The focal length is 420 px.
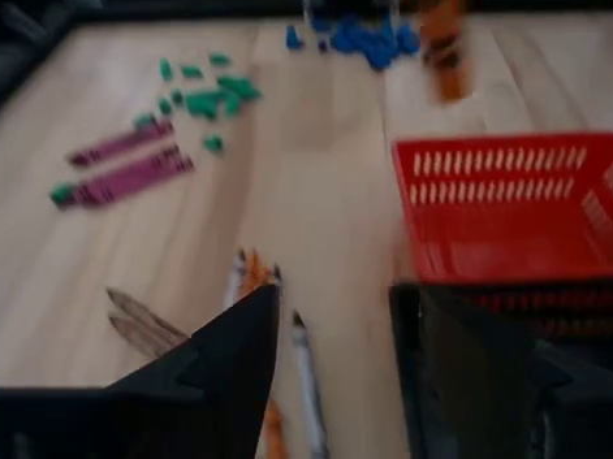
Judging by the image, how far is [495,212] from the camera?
0.994 feet

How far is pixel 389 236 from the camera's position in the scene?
0.981 ft

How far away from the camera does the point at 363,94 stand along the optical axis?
1.378 ft

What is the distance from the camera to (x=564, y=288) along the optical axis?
8.14 inches

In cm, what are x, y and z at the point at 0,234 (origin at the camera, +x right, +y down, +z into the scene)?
(-23.3, 0.4, 32.6)

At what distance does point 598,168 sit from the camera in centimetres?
27.8

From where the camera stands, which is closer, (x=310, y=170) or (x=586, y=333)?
(x=586, y=333)

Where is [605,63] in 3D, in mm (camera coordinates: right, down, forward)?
(319, -177, 435)

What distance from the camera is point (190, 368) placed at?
63mm

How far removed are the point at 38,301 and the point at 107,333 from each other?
61mm

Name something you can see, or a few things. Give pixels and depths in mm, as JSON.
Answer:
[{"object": "pale grey crayon", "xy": [306, 373], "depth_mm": 231}]

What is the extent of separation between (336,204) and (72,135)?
268 millimetres

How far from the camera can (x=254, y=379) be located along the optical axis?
0.255 feet

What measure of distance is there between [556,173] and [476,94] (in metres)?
0.151

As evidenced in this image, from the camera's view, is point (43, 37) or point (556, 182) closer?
point (556, 182)

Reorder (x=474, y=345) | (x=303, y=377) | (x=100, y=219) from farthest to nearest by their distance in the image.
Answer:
(x=100, y=219) → (x=303, y=377) → (x=474, y=345)

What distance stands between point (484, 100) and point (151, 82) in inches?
13.64

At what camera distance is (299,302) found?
26.8 cm
